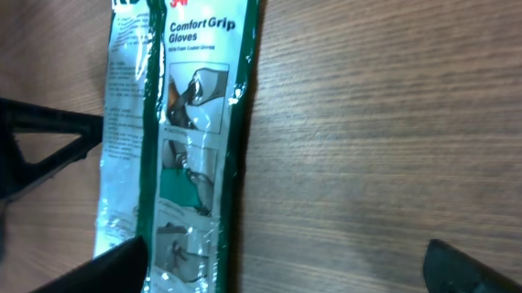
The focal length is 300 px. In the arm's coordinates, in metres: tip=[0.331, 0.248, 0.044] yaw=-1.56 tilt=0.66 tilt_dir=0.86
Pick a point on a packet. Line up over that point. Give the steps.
Packet: at (183, 34)
Spot straight below the gripper: (343, 216)
Gap right in the image ≈ -0.097 m
Gap up in the image ≈ 0.100 m
Image right, in the arm's axes = (cos(yaw), sin(yaw)) = (cos(-1.56), sin(-1.56)) = (0.011, -1.000)
Image up, in the arm's axes = (-sin(yaw), cos(yaw)) = (1.000, 0.011)
Move = gap right × image right + gap up × image up = -0.097 × (0.011, -1.000) + 0.100 × (1.000, 0.011) = (0.099, 0.098) m
Goal = tip + move = (0.331, 0.248) + (0.099, 0.098) = (0.430, 0.346) m
Distance to move = √(0.099² + 0.098²) = 0.139 m
Lined up to begin with (within 0.02 m)? 0.139 ≥ 0.02, so no
